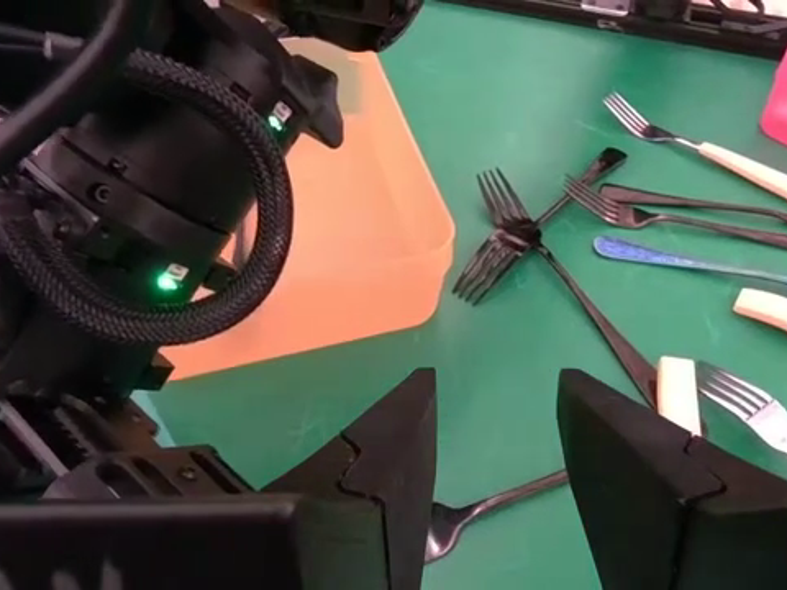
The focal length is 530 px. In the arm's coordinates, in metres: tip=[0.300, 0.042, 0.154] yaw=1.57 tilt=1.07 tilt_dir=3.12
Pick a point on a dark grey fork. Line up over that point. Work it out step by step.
Dark grey fork: pixel (523, 241)
Spot straight below the gripper: (457, 584)
Offset right in the image ≈ 0.045 m
Offset up in the image ≈ 0.204 m
Image right, in the arm's axes = (cos(yaw), sin(yaw)) = (cos(1.57), sin(1.57)) = (0.001, 1.000)
Image up, in the arm's axes = (-sin(yaw), cos(yaw)) = (-1.000, 0.001)
Move = offset right * image right + offset up * image up = 0.045 * (0.001, 1.000) + 0.204 * (-1.000, 0.001) = (-0.204, 0.045) m
New position = tip + move = (0.300, 0.042) + (-0.204, 0.045) = (0.096, 0.087) m
Length of the move = sqrt((-0.204)^2 + 0.045^2) = 0.209 m
Lined up to begin with (within 0.02 m)? 0.209 >= 0.02, so no
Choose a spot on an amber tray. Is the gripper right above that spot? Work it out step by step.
Amber tray: pixel (363, 213)
Spot straight below the gripper: (457, 584)
Offset right in the image ≈ -0.066 m
Offset up in the image ≈ 0.237 m
Image right, in the arm's axes = (cos(yaw), sin(yaw)) = (cos(1.57), sin(1.57)) = (0.001, 1.000)
Image up, in the arm's axes = (-sin(yaw), cos(yaw)) = (-1.000, 0.001)
Move = offset right * image right + offset up * image up = -0.066 * (0.001, 1.000) + 0.237 * (-1.000, 0.001) = (-0.237, -0.066) m
New position = tip + move = (0.300, 0.042) + (-0.237, -0.066) = (0.063, -0.024) m
Length of the move = sqrt((-0.237)^2 + (-0.066)^2) = 0.246 m
Lined up (within 0.02 m)? 0.246 >= 0.02, so no
